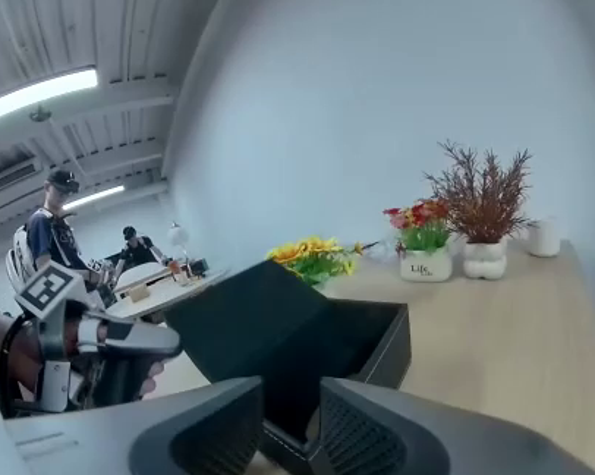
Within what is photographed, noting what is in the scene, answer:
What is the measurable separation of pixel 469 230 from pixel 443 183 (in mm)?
121

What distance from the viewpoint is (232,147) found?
1668 mm

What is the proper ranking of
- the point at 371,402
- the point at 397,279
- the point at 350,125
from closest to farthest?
the point at 371,402 < the point at 397,279 < the point at 350,125

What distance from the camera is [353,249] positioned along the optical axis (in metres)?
0.46

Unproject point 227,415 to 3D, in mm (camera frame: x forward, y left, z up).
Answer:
(69, 28, -70)

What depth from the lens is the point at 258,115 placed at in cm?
135.0

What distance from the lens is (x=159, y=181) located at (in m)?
4.11

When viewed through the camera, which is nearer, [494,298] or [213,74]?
[494,298]

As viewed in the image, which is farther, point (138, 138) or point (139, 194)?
point (139, 194)

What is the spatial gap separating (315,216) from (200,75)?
180.2 cm

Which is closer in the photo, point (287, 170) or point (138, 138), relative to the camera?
point (287, 170)

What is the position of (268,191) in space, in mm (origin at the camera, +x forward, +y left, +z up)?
(1479, 190, 312)

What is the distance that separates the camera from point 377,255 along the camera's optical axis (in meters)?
0.74

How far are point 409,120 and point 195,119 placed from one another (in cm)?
206.8

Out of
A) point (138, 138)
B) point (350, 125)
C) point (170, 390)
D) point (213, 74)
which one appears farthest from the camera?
point (138, 138)

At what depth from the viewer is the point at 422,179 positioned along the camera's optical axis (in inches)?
30.19

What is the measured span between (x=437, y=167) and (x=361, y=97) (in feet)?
1.39

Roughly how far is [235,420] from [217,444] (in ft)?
0.04

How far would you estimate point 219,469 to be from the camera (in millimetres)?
57

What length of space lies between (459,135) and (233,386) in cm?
89.2

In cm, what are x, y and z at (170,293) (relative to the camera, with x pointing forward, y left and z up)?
(110.6, 71.3, -30.0)

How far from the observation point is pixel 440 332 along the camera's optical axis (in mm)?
289

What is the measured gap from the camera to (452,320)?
30.6 cm
